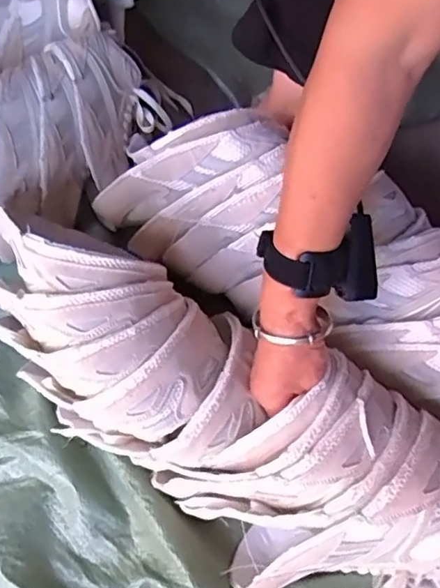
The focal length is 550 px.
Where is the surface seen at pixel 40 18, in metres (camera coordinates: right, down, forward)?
(-0.220, -0.337, 0.666)

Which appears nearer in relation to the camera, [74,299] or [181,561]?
[74,299]

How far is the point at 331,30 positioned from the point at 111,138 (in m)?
0.375

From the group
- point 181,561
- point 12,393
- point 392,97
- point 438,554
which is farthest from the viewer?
point 12,393

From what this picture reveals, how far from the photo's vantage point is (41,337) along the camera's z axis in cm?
46.7

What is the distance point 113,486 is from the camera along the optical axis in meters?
0.569

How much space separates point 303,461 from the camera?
43.0 cm

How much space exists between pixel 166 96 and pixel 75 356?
445 millimetres

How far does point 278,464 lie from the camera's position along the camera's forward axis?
1.429 ft

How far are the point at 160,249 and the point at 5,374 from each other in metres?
0.219

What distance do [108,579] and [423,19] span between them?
1.733 feet

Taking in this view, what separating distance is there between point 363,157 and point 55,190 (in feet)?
1.268

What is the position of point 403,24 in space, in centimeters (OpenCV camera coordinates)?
(10.3, -15.2, 31.0)

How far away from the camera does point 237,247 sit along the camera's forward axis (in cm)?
53.7

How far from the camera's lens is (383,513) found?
16.61 inches

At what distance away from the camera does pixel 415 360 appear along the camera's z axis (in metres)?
0.503

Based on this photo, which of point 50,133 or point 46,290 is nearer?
point 46,290

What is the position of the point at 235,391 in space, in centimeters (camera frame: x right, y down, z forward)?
(1.3, 8.1, 46.4)

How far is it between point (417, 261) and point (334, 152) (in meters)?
0.186

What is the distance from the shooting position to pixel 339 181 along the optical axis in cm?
37.5

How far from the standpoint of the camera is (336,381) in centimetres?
45.6

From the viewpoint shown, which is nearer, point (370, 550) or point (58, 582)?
point (370, 550)

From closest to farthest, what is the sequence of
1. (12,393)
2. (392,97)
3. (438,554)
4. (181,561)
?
(392,97), (438,554), (181,561), (12,393)
